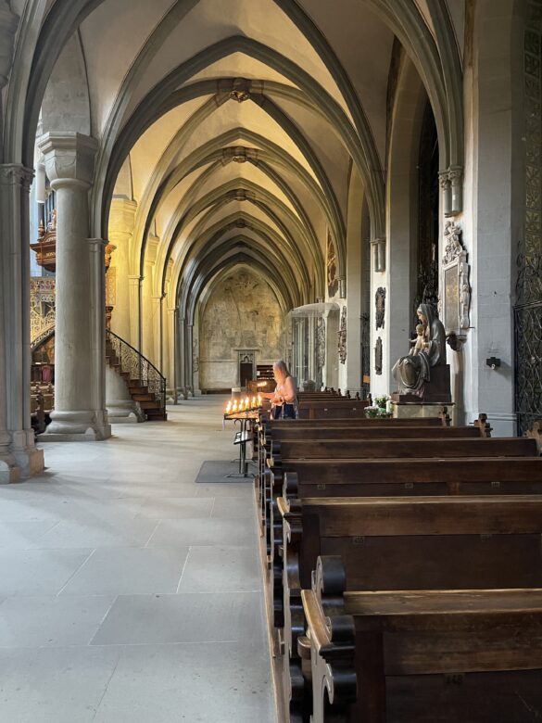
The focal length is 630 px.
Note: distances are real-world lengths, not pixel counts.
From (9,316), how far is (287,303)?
3213 cm

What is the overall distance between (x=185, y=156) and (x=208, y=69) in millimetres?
4708

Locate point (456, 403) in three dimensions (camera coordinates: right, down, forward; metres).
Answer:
(2.57, 0.58, 8.71)

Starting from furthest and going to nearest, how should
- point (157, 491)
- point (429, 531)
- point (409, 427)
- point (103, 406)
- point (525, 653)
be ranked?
point (103, 406) > point (157, 491) > point (409, 427) > point (429, 531) > point (525, 653)

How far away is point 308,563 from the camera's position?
236cm

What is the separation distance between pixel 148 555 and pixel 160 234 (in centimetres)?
2043

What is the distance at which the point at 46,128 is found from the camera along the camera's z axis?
11.6 meters

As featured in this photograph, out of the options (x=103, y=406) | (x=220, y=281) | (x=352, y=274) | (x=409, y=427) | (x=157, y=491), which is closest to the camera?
(x=409, y=427)

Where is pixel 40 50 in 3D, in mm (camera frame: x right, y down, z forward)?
(-3057, -4119, 8320)

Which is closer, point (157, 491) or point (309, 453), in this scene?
point (309, 453)

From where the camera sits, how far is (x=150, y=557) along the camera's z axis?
4562mm

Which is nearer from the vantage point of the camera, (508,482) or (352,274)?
(508,482)

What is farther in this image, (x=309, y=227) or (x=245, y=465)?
(x=309, y=227)

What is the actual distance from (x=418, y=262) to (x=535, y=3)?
5.72 meters

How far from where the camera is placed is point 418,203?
1334cm

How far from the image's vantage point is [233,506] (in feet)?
20.7

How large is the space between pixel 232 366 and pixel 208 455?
108 ft

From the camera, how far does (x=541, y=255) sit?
7809mm

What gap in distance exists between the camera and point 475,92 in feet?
27.1

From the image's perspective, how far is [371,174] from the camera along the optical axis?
13.8m

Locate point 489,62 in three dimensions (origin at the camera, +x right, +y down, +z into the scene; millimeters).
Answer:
(2830, -3867, 8125)

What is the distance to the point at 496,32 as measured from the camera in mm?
8039

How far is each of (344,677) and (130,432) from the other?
13.1m
